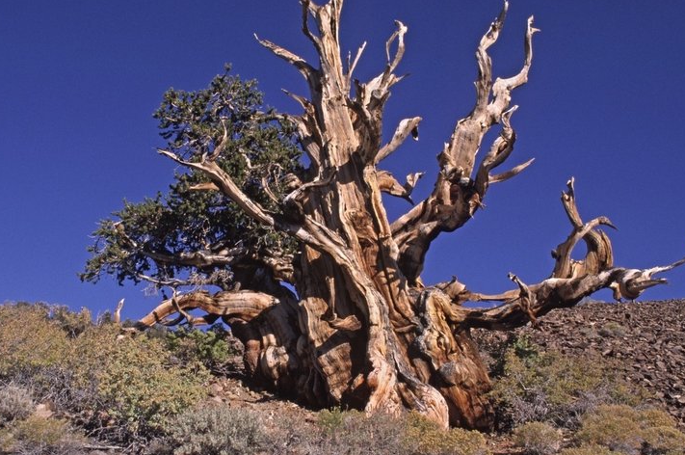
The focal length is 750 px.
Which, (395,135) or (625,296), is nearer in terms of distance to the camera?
(625,296)

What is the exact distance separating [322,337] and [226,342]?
11.4 ft

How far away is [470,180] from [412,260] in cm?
175

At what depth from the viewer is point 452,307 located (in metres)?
13.0

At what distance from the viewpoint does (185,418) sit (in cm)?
903

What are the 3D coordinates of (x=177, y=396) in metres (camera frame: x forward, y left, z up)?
(9.83, 2.16, -2.21)

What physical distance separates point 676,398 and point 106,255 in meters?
11.9

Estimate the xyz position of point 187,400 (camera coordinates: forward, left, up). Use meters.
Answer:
(9.86, 2.04, -2.27)

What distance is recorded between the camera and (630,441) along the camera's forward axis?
9.79m

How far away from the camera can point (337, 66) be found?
47.0 ft

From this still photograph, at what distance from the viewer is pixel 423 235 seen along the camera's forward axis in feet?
43.5

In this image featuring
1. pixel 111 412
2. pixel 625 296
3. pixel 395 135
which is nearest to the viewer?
pixel 111 412

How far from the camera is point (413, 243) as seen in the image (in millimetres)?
13367

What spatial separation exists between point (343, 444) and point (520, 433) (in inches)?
121

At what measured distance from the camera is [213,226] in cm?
1704

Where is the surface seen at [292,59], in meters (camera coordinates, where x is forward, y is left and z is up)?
(14.67, 0.98, 3.30)

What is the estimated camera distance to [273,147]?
17.3 meters

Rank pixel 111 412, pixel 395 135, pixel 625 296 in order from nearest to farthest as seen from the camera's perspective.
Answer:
1. pixel 111 412
2. pixel 625 296
3. pixel 395 135

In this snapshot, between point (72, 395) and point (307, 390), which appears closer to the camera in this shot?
point (72, 395)

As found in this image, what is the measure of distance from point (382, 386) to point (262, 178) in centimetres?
437

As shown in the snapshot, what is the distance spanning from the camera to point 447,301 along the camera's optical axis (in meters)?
12.9

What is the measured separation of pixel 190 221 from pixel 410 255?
5.82m
